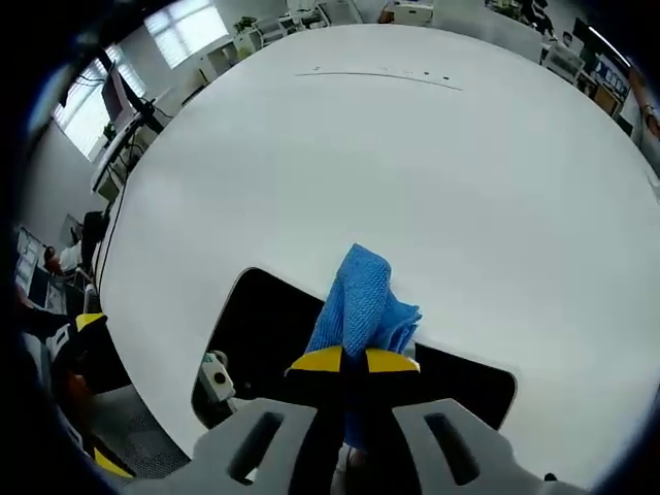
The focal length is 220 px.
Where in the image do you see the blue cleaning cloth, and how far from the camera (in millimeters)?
(362,305), 105 millimeters

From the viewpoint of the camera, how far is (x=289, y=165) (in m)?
0.198

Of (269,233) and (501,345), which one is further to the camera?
(269,233)

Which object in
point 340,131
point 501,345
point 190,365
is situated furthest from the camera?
point 340,131

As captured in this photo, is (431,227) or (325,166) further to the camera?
(325,166)

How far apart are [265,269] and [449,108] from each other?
0.273 metres

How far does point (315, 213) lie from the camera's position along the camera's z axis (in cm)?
17.0

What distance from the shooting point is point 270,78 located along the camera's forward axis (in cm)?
32.5

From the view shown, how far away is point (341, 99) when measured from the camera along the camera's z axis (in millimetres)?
235

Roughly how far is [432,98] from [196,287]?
0.346 m

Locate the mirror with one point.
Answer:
[268,330]

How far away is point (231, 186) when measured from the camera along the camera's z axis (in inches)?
8.02

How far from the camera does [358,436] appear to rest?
8.1 cm

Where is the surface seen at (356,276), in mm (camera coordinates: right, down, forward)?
(8, 13, 111)

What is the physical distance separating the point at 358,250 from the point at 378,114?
18.1cm

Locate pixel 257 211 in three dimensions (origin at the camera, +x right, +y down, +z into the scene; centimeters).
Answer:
(-7.6, -3.5, 18.2)

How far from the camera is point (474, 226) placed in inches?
5.63

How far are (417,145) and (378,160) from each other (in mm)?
43

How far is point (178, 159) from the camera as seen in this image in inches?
10.60

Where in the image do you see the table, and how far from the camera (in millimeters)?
[413,165], 173 millimeters
